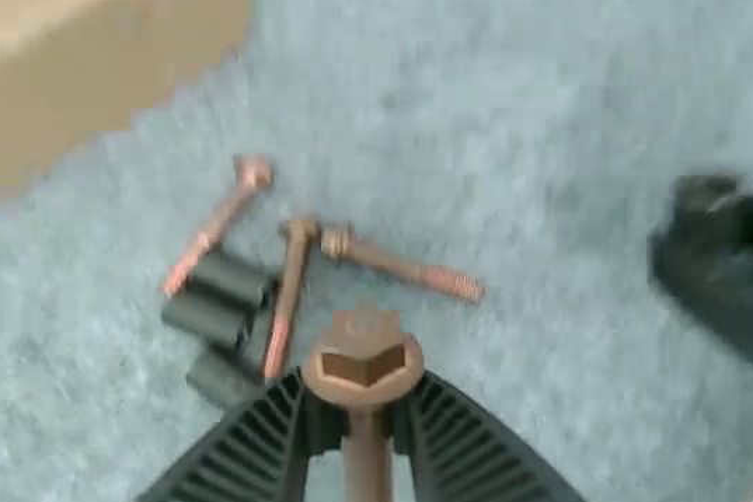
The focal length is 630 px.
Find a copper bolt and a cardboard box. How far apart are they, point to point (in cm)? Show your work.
Copper bolt: pixel (338, 243), depth ~ 27.8 cm
Cardboard box: pixel (80, 25), depth ~ 25.6 cm
Offset across the image ~ 13.4 cm
Depth offset = 27.8 - 25.6 = 2.2 cm
Straight-line distance = sqrt(offset across the image**2 + depth offset**2) = sqrt(13.4**2 + 2.2**2) = 13.6 cm
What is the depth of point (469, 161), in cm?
31.5
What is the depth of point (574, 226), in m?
0.304
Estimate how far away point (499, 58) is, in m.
0.339
